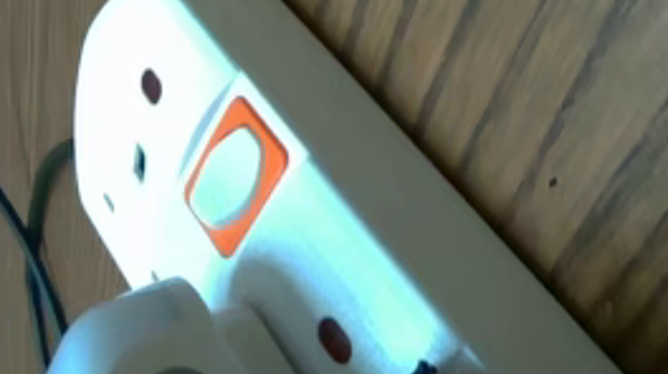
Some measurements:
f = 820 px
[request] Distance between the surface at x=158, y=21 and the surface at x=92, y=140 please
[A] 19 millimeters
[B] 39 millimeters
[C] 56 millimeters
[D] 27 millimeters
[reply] B
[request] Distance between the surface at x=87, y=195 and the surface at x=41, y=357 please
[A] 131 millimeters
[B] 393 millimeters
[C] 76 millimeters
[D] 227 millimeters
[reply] D
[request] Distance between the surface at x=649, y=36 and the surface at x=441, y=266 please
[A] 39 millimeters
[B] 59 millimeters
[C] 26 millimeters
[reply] A
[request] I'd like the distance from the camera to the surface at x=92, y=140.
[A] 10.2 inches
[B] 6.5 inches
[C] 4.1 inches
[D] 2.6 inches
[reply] B
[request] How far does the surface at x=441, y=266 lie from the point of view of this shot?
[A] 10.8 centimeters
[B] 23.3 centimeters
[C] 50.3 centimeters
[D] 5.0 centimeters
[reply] A
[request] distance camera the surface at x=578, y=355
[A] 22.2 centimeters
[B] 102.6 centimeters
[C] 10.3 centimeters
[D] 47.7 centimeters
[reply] C
